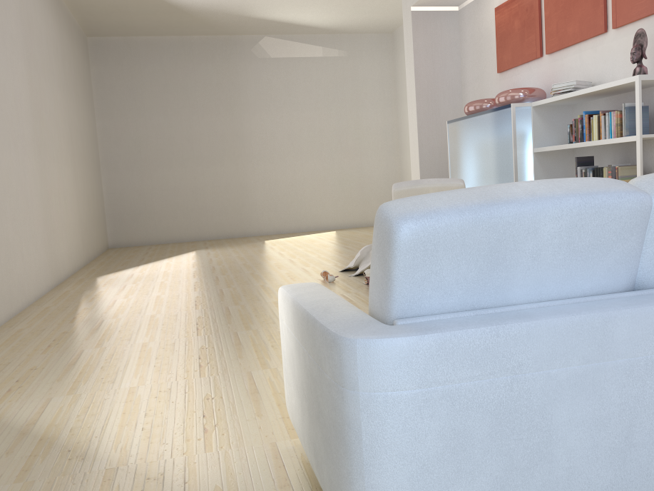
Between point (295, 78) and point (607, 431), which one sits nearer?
point (607, 431)

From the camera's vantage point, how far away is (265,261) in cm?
756

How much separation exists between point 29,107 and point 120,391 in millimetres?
4299

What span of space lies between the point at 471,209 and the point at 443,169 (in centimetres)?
791

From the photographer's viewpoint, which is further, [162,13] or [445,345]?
[162,13]

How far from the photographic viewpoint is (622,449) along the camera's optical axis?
1.39 m

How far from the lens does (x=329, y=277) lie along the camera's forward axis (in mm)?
5630

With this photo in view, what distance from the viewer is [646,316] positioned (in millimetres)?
1375

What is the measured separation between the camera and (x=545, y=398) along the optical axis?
134 centimetres

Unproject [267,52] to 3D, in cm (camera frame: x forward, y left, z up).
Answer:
(1138, 106, 346)

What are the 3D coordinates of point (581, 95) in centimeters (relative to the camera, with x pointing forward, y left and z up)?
(572, -232, 136)

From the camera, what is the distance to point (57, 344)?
3962 millimetres

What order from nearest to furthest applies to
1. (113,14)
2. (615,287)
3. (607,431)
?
(607,431) < (615,287) < (113,14)

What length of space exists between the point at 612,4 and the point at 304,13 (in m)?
5.50

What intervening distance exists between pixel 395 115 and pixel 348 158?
123 cm

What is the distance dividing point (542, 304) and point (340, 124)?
10.6m

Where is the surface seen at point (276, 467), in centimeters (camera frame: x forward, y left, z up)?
(201, 16, -70)

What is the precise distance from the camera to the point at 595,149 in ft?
20.3

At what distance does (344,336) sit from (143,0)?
8.80m

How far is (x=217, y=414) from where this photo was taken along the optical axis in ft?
8.26

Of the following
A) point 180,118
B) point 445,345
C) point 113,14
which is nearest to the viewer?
point 445,345

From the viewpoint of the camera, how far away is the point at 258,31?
11085 millimetres

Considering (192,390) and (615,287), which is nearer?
(615,287)
